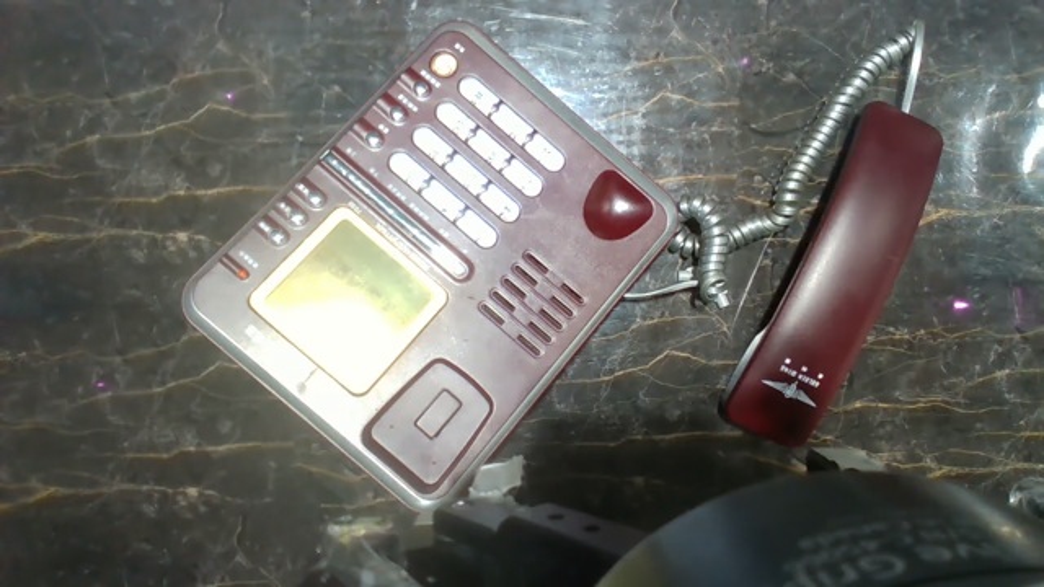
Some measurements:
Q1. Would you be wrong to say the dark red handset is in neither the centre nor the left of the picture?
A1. no

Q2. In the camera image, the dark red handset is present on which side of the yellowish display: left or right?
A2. right

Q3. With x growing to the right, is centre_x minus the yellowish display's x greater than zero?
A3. yes

